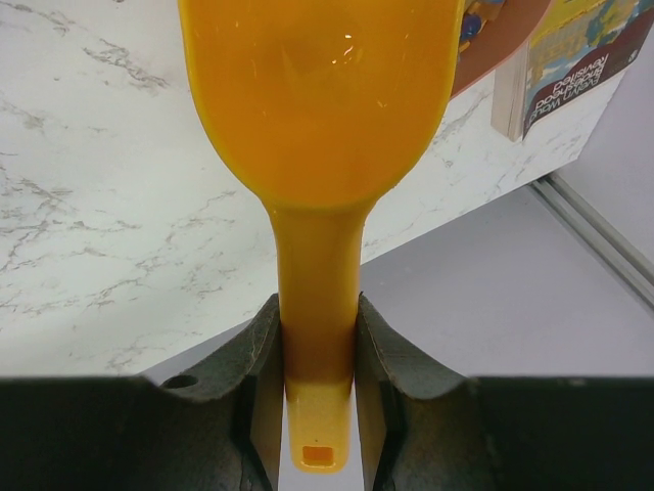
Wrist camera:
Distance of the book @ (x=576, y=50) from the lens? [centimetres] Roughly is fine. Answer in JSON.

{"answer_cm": 29}

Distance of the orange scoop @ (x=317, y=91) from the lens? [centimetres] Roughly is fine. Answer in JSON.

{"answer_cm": 9}

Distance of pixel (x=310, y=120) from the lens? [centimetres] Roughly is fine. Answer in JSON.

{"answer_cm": 9}

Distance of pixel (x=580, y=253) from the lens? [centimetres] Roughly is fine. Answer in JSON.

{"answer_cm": 51}

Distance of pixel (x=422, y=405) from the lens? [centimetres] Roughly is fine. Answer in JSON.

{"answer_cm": 4}

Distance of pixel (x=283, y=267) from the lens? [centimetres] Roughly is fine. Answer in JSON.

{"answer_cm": 11}

